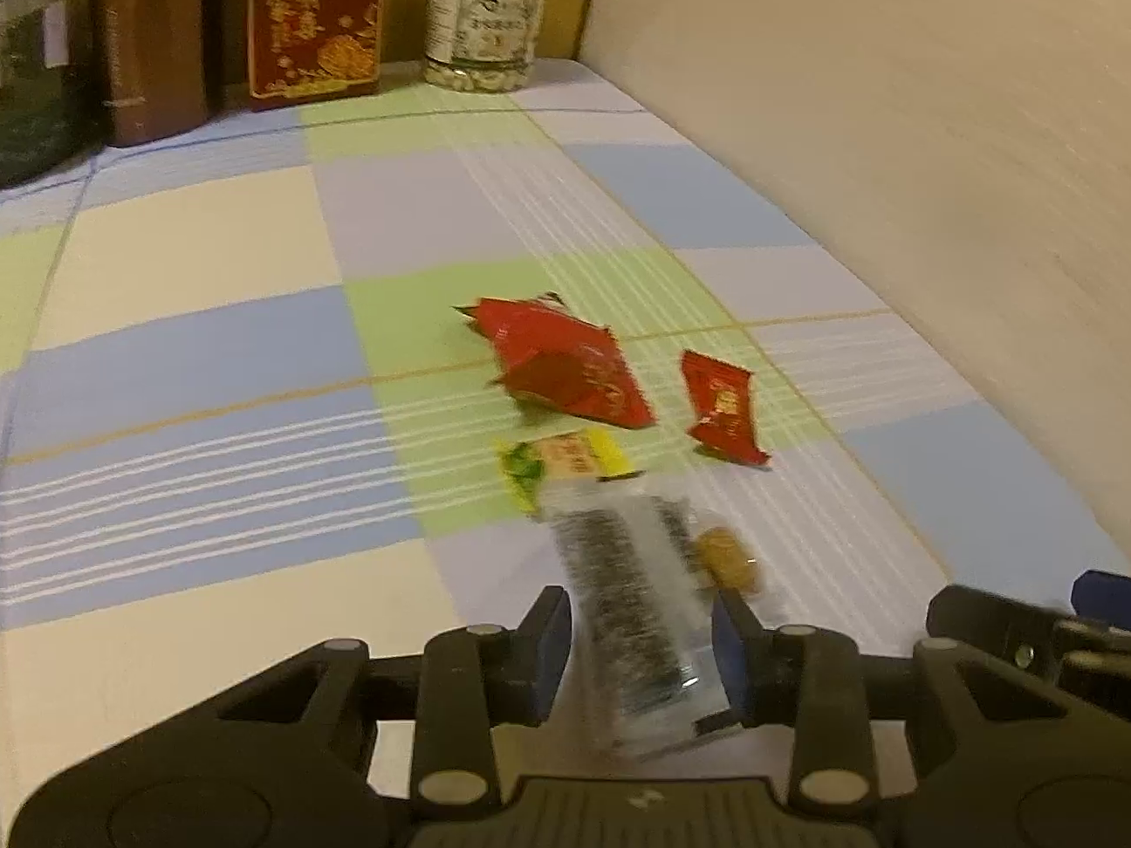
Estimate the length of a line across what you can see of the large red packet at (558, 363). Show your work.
Physical size ≈ 3.6 cm
Edges: (544, 407), (574, 316)
Size in pixels = √((574 − 544)² + (407 − 316)²) = 96 px
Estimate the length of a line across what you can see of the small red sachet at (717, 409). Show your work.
Physical size ≈ 2.4 cm
Edges: (694, 414), (752, 402)
Size in pixels = √((752 − 694)² + (414 − 402)²) = 59 px
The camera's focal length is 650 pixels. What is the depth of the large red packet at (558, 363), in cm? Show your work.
Distance from the camera = focal length × physical size ÷ size in pixels = 650 × 3.6 ÷ 96 = 24.4 cm
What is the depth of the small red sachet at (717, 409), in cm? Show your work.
Distance from the camera = focal length × physical size ÷ size in pixels = 650 × 2.4 ÷ 59 = 26.4 cm
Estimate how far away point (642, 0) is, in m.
0.498
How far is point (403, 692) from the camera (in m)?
0.090
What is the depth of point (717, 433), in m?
0.242
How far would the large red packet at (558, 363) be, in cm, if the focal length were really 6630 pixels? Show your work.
Distance from the camera = focal length × physical size ÷ size in pixels = 6630 × 3.6 ÷ 96 = 248.6 cm
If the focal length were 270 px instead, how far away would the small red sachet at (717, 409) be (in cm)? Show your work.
Distance from the camera = focal length × physical size ÷ size in pixels = 270 × 2.4 ÷ 59 = 11.0 cm
